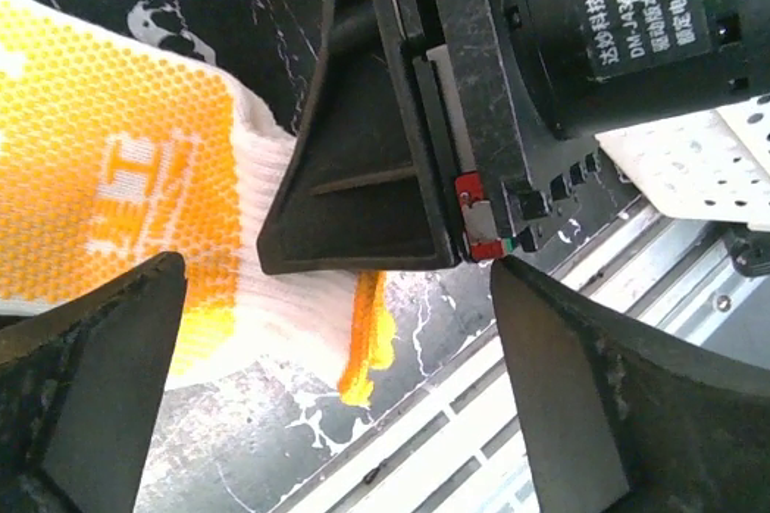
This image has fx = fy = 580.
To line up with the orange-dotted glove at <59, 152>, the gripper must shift left.
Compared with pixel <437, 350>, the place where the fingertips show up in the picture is higher.
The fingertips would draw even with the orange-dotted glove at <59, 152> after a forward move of 58 mm.
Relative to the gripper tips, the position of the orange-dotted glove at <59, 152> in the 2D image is higher.
